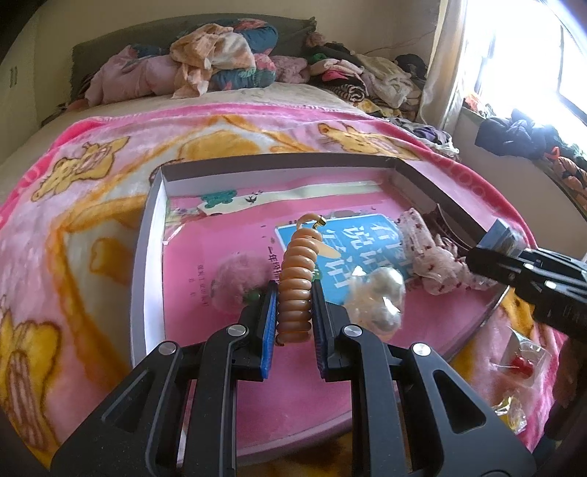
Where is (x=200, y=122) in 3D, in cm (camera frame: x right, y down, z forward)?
(-18.7, -22.6, 39.0)

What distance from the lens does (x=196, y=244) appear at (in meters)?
0.168

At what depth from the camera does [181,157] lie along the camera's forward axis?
0.282 m

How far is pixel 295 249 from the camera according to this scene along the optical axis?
122mm

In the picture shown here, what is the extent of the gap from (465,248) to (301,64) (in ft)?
5.406

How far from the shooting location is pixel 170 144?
0.310m

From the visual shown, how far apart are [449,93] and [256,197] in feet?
5.910

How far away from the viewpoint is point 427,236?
6.29 inches

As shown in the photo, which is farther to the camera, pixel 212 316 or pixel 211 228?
pixel 211 228

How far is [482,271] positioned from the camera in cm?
11.0

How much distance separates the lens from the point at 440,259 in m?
0.144

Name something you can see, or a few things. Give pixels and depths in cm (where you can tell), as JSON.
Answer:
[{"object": "dotted fabric scrunchie", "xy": [429, 257], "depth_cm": 14.7}, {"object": "fuzzy pink pom-pom", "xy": [239, 279], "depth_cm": 12.7}, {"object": "orange spiral hair tie", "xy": [296, 290]}, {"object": "shallow cardboard tray", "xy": [147, 257], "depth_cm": 12.0}]

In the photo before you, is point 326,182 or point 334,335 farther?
point 326,182

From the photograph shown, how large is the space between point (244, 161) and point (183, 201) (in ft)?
0.243

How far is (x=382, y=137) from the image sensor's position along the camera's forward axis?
1.640 ft

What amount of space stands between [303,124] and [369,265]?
393 millimetres

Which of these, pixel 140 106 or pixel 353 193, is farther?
pixel 140 106

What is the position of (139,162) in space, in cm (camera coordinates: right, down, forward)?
(-22.1, -10.2, 25.9)
